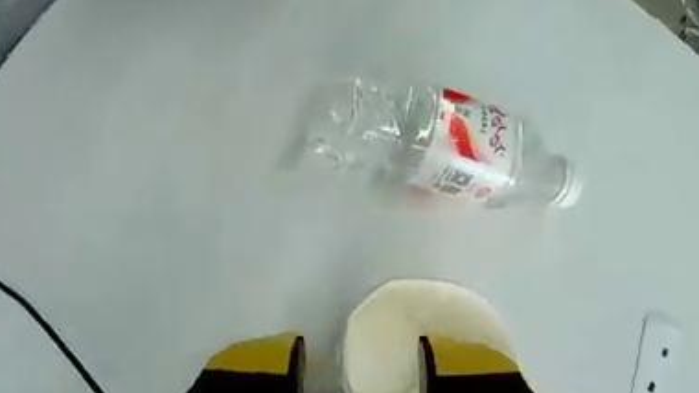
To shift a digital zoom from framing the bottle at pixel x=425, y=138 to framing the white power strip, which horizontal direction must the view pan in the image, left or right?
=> right
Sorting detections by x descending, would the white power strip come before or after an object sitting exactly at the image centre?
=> before
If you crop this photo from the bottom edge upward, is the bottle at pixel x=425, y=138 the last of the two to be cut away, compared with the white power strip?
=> yes
